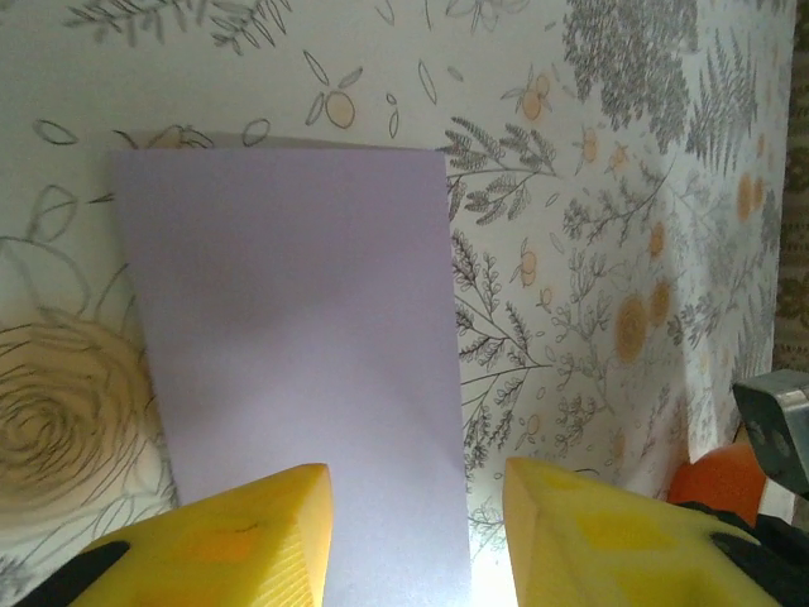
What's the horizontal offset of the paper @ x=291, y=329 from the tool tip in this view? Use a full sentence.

The lateral move that lines the hand up with the paper @ x=291, y=329 is 0.032 m left.

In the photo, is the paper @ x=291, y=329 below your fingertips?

No.

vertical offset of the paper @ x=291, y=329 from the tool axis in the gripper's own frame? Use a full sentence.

From the hand camera's perspective, the paper @ x=291, y=329 is offset from the gripper centerline by 0.011 m up.

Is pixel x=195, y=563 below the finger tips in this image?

Yes.

